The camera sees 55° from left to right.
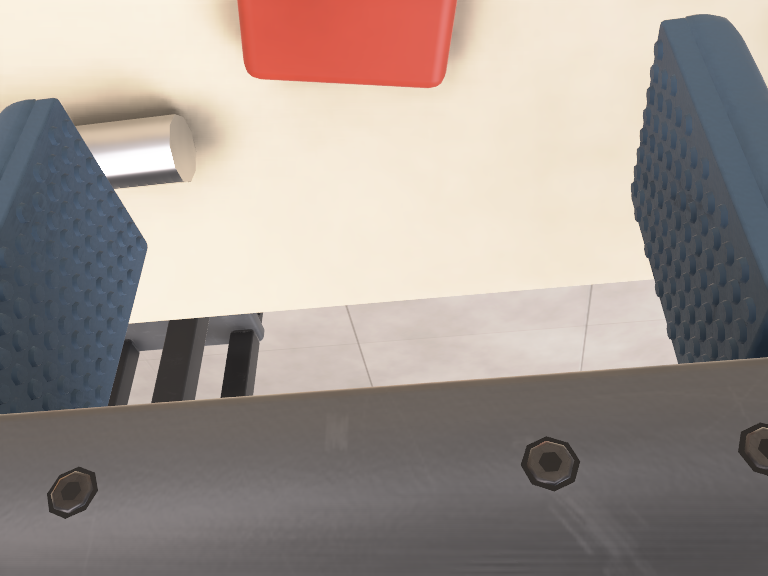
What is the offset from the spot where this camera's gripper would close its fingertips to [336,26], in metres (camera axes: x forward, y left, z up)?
(0.032, 0.007, 0.033)

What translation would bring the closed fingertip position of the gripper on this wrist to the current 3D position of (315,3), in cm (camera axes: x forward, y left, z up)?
(2.8, 1.1, 3.6)

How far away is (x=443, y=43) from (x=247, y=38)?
0.044 metres

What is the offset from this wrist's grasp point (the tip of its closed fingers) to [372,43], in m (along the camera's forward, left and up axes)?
(0.036, -0.001, 0.030)

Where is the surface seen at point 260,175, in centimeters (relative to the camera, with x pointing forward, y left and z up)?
(21.4, 3.6, 3.3)

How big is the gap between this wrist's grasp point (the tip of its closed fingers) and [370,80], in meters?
0.050

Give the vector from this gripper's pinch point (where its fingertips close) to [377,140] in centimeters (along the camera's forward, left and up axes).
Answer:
(7.4, -0.2, 1.6)

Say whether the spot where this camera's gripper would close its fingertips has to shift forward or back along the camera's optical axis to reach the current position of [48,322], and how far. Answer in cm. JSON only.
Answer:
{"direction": "back", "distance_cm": 1.8}

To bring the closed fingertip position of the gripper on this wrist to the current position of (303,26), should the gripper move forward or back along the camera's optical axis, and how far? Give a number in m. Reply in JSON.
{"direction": "forward", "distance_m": 0.032}

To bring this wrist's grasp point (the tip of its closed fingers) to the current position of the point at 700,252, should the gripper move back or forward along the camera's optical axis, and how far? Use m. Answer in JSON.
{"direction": "back", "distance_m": 0.030}

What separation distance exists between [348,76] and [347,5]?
0.060 feet

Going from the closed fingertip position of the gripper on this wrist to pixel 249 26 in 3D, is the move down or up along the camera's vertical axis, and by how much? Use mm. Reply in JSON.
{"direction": "up", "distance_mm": 33}

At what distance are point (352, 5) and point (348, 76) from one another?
1.8 cm

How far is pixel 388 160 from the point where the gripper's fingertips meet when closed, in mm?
81

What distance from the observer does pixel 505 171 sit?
21.2cm

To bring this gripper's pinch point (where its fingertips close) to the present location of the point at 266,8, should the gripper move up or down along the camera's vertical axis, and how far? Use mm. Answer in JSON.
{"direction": "up", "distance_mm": 36}

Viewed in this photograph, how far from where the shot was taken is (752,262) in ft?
0.268

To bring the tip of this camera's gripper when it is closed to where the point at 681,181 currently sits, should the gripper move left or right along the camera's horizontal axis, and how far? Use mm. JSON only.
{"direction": "right", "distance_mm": 45}

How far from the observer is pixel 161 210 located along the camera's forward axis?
0.226 metres

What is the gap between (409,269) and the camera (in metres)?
0.249
